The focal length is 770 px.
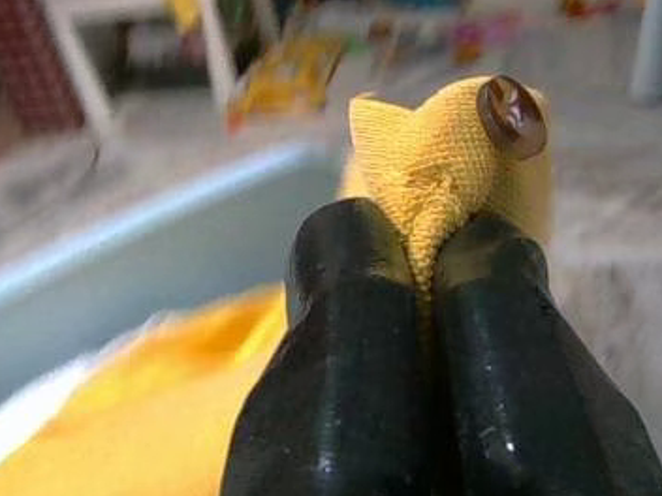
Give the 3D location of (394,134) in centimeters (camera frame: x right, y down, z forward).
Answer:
(0.8, -1.4, 9.5)

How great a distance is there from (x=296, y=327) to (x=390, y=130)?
0.112 feet

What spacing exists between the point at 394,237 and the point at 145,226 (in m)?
0.369

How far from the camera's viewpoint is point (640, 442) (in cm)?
6.1

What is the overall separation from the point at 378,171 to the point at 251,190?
1.227 ft

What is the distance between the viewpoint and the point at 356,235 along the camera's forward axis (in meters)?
0.080

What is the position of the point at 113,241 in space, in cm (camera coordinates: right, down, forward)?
(-12.0, -0.4, 42.8)

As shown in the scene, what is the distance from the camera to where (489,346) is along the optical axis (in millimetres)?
65

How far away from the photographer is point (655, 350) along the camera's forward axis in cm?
111.5

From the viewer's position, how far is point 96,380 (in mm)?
374

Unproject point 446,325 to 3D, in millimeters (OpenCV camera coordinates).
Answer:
(11, 7, 72)

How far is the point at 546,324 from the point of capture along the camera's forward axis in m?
0.066

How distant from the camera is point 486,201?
9.2 cm

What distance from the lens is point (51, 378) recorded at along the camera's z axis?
1.394 feet

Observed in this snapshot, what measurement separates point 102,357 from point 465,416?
0.382 meters

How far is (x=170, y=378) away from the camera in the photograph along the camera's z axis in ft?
1.211
